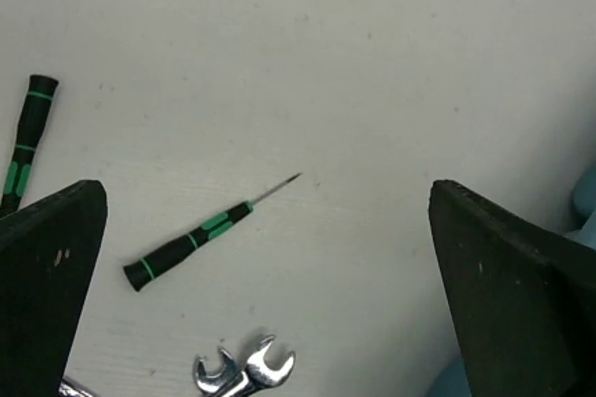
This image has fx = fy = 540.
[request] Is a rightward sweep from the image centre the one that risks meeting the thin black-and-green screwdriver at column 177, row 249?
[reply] no
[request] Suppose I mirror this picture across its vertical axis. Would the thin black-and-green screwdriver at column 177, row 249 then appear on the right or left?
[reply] right
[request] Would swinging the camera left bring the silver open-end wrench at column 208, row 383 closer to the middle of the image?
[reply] yes
